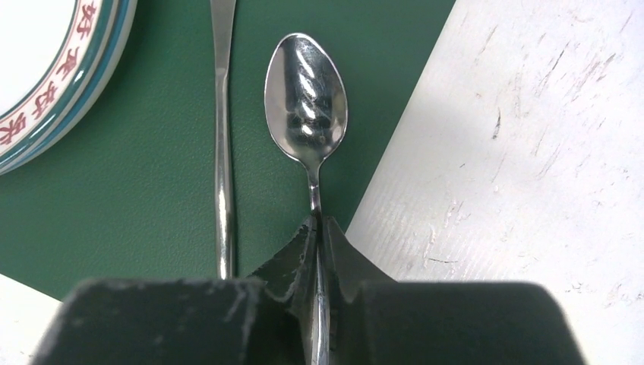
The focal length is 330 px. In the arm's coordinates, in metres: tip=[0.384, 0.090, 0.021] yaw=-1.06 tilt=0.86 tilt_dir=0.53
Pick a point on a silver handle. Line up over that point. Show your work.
Silver handle: pixel (224, 208)
Where the gripper would land: (320, 222)
Gap right in the image ≈ -0.044 m
Gap up in the image ≈ 0.007 m
Image right, in the arm's axes = (cos(yaw), sin(yaw)) = (cos(-1.06), sin(-1.06)) = (0.489, -0.872)
Image up, in the arm's axes = (-sin(yaw), cos(yaw)) = (0.872, 0.489)
Move = gap right · image right + gap up · image up = -0.044 · (0.489, -0.872) + 0.007 · (0.872, 0.489) = (-0.015, 0.042) m
Target = tip + move = (0.384, 0.090) + (-0.015, 0.042) = (0.369, 0.132) m
Length of the move = √((-0.015)² + 0.042²) = 0.045 m
Lined up to begin with (within 0.02 m)? 0.045 ≥ 0.02, so no
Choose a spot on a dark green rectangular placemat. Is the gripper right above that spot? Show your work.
Dark green rectangular placemat: pixel (108, 214)
Where the gripper would land: (320, 222)
Gap right in the image ≈ -0.102 m
Gap up in the image ≈ 0.003 m
Image right, in the arm's axes = (cos(yaw), sin(yaw)) = (cos(-1.06), sin(-1.06)) = (0.489, -0.872)
Image up, in the arm's axes = (-sin(yaw), cos(yaw)) = (0.872, 0.489)
Move = gap right · image right + gap up · image up = -0.102 · (0.489, -0.872) + 0.003 · (0.872, 0.489) = (-0.047, 0.090) m
Target = tip + move = (0.384, 0.090) + (-0.047, 0.090) = (0.337, 0.180) m
Length of the move = √((-0.047)² + 0.090²) = 0.102 m
Lined up (within 0.02 m)? 0.102 ≥ 0.02, so no
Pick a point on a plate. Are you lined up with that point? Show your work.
Plate: pixel (63, 36)
Where the gripper would land: (320, 222)
Gap right in the image ≈ -0.116 m
Gap up in the image ≈ 0.086 m
Image right, in the arm's axes = (cos(yaw), sin(yaw)) = (cos(-1.06), sin(-1.06)) = (0.489, -0.872)
Image up, in the arm's axes = (-sin(yaw), cos(yaw)) = (0.872, 0.489)
Move = gap right · image right + gap up · image up = -0.116 · (0.489, -0.872) + 0.086 · (0.872, 0.489) = (0.018, 0.143) m
Target = tip + move = (0.384, 0.090) + (0.018, 0.143) = (0.402, 0.233) m
Length of the move = √(0.018² + 0.143²) = 0.144 m
Lined up (within 0.02 m)? 0.144 ≥ 0.02, so no
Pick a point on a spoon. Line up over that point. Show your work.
Spoon: pixel (304, 96)
Where the gripper would land: (320, 222)
Gap right in the image ≈ -0.005 m
Gap up in the image ≈ 0.056 m
Image right, in the arm's axes = (cos(yaw), sin(yaw)) = (cos(-1.06), sin(-1.06)) = (0.489, -0.872)
Image up, in the arm's axes = (-sin(yaw), cos(yaw)) = (0.872, 0.489)
Move = gap right · image right + gap up · image up = -0.005 · (0.489, -0.872) + 0.056 · (0.872, 0.489) = (0.046, 0.032) m
Target = tip + move = (0.384, 0.090) + (0.046, 0.032) = (0.430, 0.122) m
Length of the move = √(0.046² + 0.032²) = 0.056 m
Lined up to begin with (within 0.02 m)? 0.056 ≥ 0.02, so no
